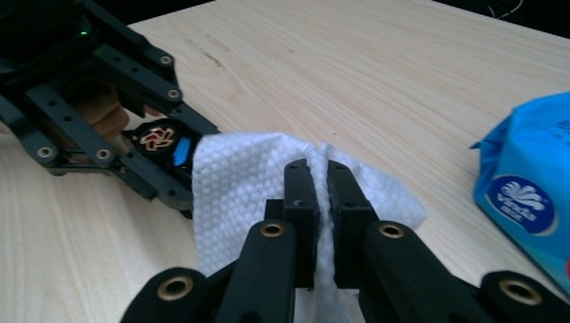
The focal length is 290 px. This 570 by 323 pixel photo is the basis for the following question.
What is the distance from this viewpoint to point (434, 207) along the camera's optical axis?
0.188 meters

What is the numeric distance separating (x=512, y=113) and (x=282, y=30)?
0.302 metres

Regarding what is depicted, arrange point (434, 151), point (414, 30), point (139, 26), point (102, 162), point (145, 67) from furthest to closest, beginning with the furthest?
point (139, 26) > point (414, 30) > point (434, 151) > point (145, 67) > point (102, 162)

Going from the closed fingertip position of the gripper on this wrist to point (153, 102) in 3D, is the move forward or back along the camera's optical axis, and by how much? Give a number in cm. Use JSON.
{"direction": "forward", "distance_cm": 5.5}

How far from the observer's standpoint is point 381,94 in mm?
276

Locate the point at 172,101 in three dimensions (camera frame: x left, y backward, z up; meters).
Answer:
(0.061, -0.160, 0.033)

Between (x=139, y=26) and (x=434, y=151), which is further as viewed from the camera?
(x=139, y=26)

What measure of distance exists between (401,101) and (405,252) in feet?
0.768

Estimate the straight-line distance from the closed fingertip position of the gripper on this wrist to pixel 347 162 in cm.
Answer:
1.9

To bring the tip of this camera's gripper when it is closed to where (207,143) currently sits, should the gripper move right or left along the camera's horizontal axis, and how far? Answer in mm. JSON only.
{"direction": "left", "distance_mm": 41}

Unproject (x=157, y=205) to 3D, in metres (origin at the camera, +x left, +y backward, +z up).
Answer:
(0.087, -0.200, -0.030)

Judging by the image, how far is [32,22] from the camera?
0.445ft

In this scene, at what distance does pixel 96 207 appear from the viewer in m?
0.201

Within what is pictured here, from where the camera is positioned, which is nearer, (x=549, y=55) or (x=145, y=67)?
(x=145, y=67)

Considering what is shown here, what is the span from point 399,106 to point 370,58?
0.091m

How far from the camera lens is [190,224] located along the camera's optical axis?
0.189m

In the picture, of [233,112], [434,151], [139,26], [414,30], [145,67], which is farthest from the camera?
[139,26]

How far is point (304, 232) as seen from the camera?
0.246 feet

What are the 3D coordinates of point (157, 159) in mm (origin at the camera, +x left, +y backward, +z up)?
(63, -145, 1)

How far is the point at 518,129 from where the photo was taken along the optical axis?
0.154 m

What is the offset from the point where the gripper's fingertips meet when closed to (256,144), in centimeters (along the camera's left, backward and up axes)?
(1.9, 0.3, 1.3)

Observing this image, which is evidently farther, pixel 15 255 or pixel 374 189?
pixel 15 255

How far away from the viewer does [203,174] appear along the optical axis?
11.6 centimetres

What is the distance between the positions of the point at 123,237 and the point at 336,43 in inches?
11.97

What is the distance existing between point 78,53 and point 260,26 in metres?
0.290

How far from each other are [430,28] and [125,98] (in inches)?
14.39

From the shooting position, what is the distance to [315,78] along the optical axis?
30.0cm
